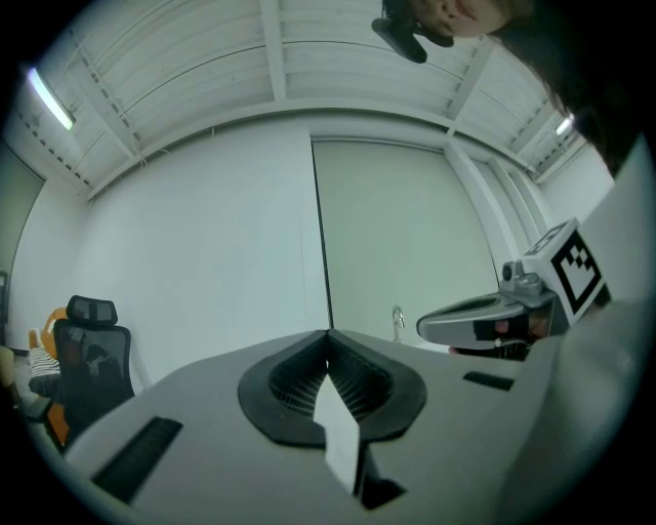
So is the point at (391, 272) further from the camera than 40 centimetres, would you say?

yep

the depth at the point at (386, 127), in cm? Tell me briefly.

Close to 121.1 centimetres.

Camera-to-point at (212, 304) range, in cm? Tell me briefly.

Estimated at 63.7 centimetres.

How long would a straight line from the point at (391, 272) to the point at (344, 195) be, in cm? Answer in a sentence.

I get 64.0 centimetres.

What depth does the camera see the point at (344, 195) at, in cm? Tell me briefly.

Roughly 109.0 centimetres from the viewpoint.

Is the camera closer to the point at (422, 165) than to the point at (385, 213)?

nope

